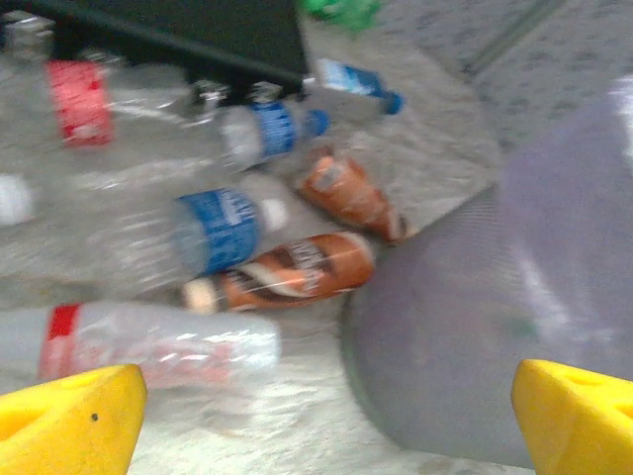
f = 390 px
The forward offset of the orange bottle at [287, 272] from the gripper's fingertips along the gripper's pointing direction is 207 millimetres.
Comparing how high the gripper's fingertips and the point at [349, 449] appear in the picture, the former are higher.
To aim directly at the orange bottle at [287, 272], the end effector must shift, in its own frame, down.
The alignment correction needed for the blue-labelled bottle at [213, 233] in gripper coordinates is 83 millimetres left and 48 millimetres down.
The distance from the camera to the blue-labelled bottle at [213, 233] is 286 millimetres.
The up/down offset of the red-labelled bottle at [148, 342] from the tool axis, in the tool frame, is 93 millimetres down.
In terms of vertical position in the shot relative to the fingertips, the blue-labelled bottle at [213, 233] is further up.
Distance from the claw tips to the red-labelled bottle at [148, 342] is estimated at 189 millimetres.
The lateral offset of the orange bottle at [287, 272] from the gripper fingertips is 32 millimetres left.
